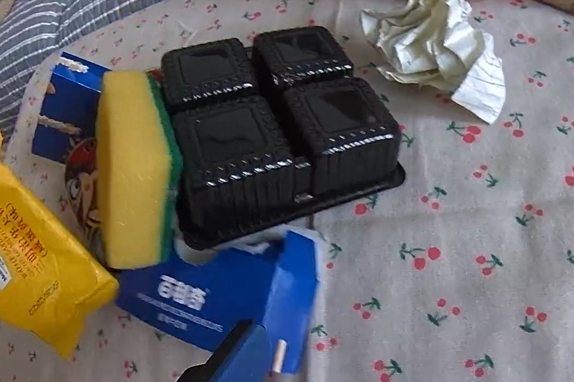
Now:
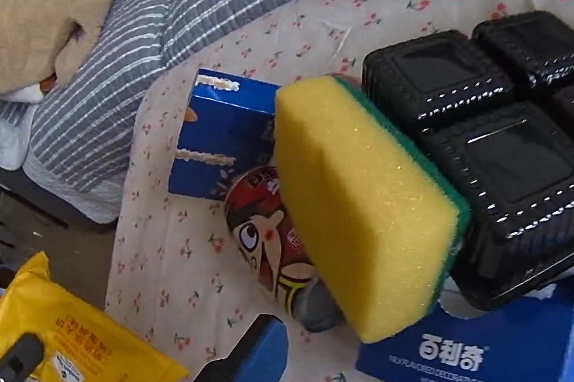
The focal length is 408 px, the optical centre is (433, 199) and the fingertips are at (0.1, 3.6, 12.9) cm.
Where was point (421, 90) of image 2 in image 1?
[185, 81]
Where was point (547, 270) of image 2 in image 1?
[254, 229]
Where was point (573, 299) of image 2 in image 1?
[278, 257]
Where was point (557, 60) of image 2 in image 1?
[300, 66]
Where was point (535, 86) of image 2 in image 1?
[277, 84]
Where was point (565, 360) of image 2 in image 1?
[266, 307]
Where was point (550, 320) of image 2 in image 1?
[258, 272]
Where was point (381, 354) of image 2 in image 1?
[131, 290]
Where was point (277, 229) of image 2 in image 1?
[92, 183]
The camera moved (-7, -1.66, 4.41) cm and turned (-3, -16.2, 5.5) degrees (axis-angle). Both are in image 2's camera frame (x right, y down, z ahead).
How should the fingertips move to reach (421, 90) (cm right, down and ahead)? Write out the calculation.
Same point in image 1: (185, 81)
Lens distortion: too large to triangulate
Depth by eye: about 14.4 cm
Right of the camera: about -0.4 cm
Down from the camera: about -4.0 cm
Offset = (right, down, depth) - fingertips = (-0.4, -4.0, 14.4) - (0.1, 3.6, 12.9) = (-0.5, -7.6, 1.5) cm
If I closed now, would that point be between the fingertips? no
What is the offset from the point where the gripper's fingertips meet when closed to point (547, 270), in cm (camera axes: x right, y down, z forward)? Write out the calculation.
Same point in image 1: (254, 229)
Lens distortion: too large to triangulate
Depth by eye: about 13.7 cm
Right of the camera: about 4.0 cm
Down from the camera: about 2.5 cm
Offset = (right, down, depth) - fingertips = (4.0, 2.5, 13.7) - (0.1, 3.6, 12.9) = (3.9, -1.1, 0.8) cm
If I closed now, would that point be between the fingertips? maybe
